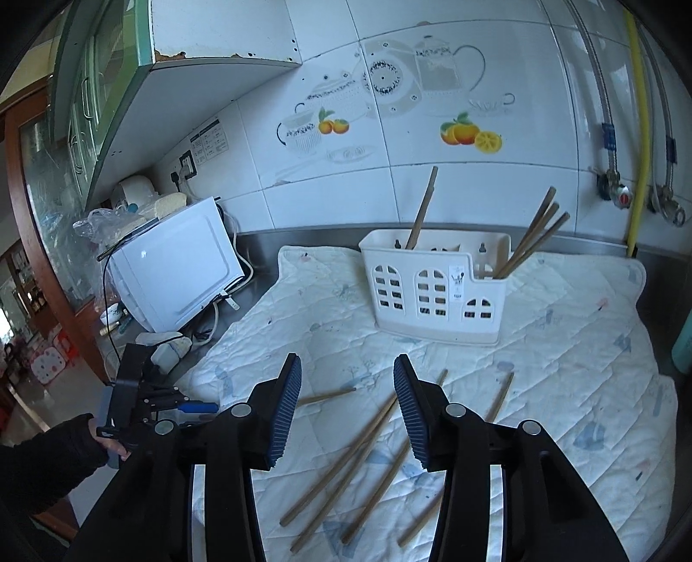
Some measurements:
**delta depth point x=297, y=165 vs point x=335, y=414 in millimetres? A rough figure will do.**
211

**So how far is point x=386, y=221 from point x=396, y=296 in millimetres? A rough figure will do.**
197

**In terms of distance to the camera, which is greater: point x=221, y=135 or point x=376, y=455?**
point x=221, y=135

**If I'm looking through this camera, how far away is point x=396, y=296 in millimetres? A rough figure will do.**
359

